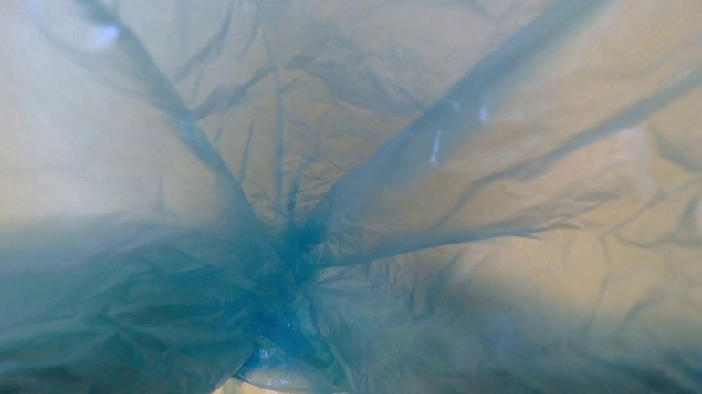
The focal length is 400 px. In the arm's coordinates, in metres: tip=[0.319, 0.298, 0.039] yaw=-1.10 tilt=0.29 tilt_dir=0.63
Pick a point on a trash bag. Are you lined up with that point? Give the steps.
Trash bag: pixel (350, 197)
Spot straight below the gripper: (321, 244)
Error right in the picture ≈ 0.010 m
Error up in the picture ≈ 0.018 m
Picture right, in the arm's axes = (cos(yaw), sin(yaw)) = (cos(-1.10), sin(-1.10)) = (0.454, -0.891)
Picture up, in the arm's axes = (-sin(yaw), cos(yaw)) = (0.891, 0.454)
Move = error right · picture right + error up · picture up = 0.010 · (0.454, -0.891) + 0.018 · (0.891, 0.454) = (0.021, -0.001) m
Goal = tip + move = (0.319, 0.298) + (0.021, -0.001) = (0.340, 0.297) m
Distance to move = √(0.021² + (-0.001)²) = 0.021 m
Lined up (within 0.02 m)? 0.021 ≥ 0.02, so no
